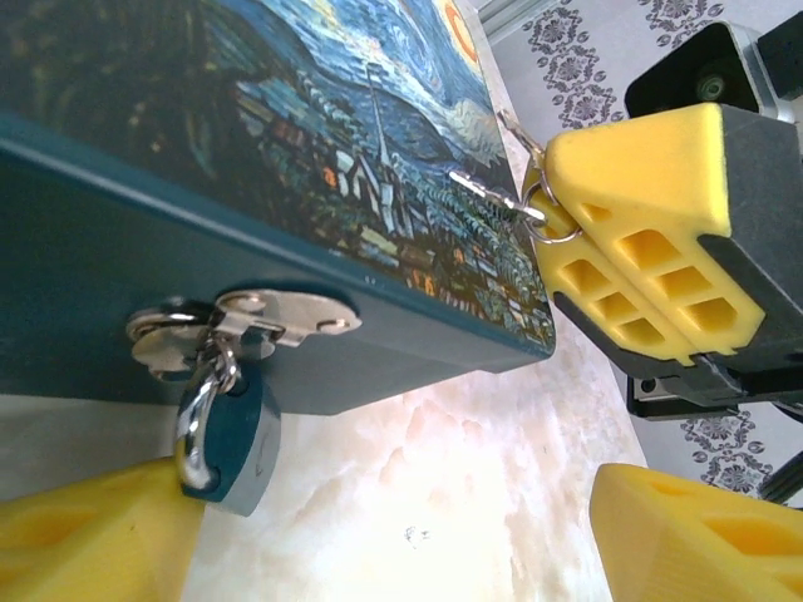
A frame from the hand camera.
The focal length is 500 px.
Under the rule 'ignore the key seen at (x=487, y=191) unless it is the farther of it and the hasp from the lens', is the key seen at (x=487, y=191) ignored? No
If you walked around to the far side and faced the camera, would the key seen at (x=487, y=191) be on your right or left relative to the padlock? Left
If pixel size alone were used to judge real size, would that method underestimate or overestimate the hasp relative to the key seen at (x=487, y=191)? Overestimate
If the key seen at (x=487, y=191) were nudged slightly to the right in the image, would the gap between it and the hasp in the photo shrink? No
